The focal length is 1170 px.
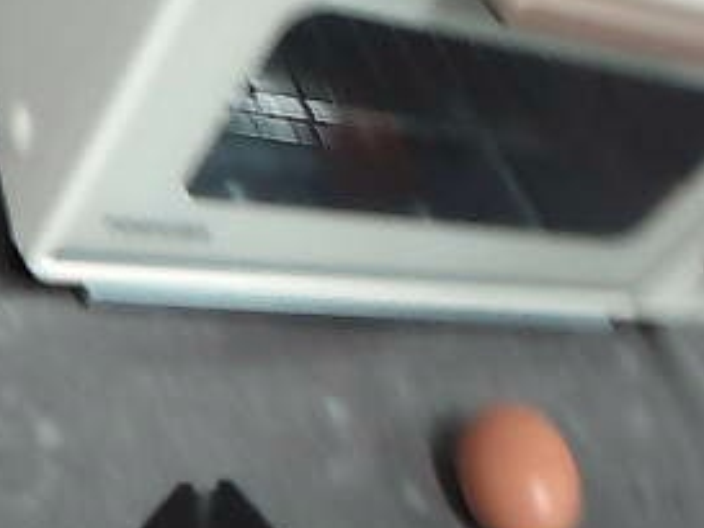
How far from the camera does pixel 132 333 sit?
1.452 feet

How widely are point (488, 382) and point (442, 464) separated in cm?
6.4

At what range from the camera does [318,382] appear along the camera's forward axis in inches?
18.79

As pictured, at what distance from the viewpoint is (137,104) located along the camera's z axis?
1.165 ft

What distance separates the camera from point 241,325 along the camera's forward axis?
477mm

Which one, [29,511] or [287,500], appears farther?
[287,500]

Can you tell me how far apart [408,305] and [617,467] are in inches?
4.81

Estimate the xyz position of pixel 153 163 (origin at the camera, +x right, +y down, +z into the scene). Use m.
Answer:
(-0.065, -0.033, 0.379)

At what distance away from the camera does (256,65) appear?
0.365 meters

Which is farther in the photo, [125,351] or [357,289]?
[357,289]

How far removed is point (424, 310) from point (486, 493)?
89mm

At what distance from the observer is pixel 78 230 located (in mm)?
394

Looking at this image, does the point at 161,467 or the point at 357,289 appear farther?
the point at 357,289

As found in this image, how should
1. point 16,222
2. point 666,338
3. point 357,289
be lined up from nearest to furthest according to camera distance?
point 16,222 → point 357,289 → point 666,338

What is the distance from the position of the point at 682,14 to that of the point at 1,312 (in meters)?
0.251

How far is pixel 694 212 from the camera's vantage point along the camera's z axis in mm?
527

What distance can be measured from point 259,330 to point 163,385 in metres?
0.060

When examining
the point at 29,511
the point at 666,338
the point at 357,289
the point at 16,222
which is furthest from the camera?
the point at 666,338

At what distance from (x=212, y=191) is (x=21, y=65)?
8.3 cm

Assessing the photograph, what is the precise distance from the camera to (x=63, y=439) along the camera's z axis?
39.3 centimetres

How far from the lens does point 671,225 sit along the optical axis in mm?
530

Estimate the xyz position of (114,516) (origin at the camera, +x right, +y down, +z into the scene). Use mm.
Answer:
(-78, 84, 384)

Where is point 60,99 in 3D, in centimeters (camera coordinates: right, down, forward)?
(-9.6, -5.5, 37.8)
